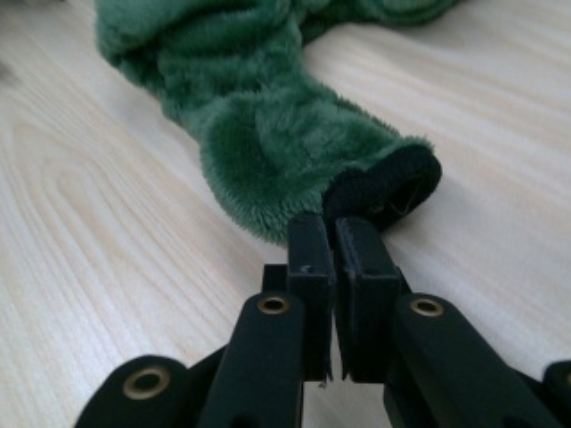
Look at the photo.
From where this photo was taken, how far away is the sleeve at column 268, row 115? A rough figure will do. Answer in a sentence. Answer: In camera coordinates, the sleeve at column 268, row 115 has a depth of 14 cm.
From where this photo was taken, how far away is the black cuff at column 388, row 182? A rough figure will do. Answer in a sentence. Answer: In camera coordinates, the black cuff at column 388, row 182 has a depth of 10 cm.
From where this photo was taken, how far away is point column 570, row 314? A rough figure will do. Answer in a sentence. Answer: In camera coordinates, point column 570, row 314 has a depth of 11 cm.
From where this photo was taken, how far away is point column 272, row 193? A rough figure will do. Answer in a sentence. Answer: In camera coordinates, point column 272, row 193 has a depth of 12 cm.
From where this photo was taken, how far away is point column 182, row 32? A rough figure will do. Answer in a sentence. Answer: In camera coordinates, point column 182, row 32 has a depth of 16 cm.
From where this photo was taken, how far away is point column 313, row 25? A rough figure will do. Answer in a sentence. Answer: In camera coordinates, point column 313, row 25 has a depth of 19 cm.
